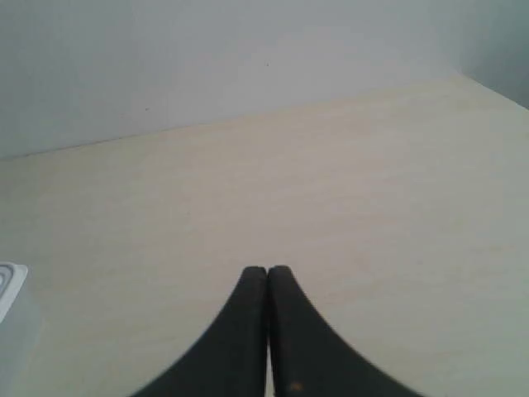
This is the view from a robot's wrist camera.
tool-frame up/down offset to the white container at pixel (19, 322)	Down: 6 inches.
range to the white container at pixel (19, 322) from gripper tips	13 inches.
